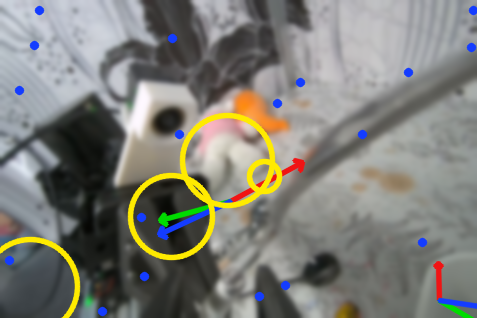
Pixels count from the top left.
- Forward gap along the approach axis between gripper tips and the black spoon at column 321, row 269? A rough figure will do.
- About 128 mm
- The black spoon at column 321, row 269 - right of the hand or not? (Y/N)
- Y
